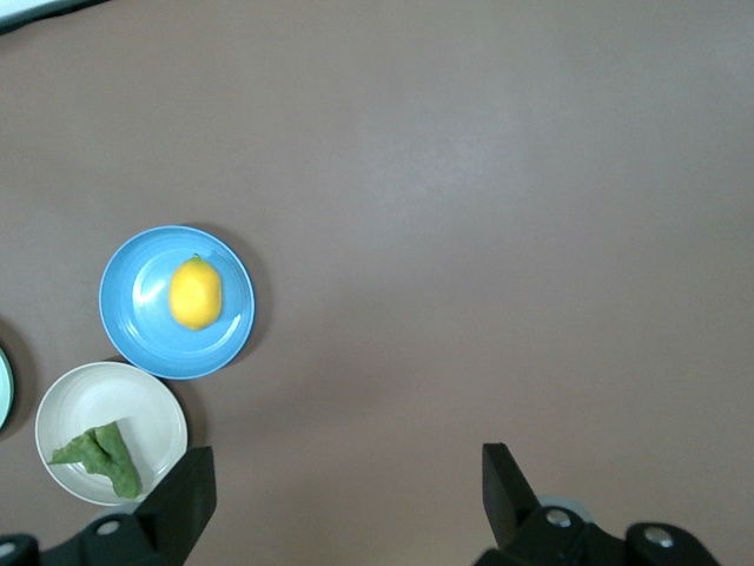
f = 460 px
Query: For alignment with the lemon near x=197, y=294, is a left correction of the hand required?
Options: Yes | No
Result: Yes
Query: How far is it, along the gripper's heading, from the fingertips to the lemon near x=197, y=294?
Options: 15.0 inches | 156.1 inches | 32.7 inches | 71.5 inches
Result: 15.0 inches
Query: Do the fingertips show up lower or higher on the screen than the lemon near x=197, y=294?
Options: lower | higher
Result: lower
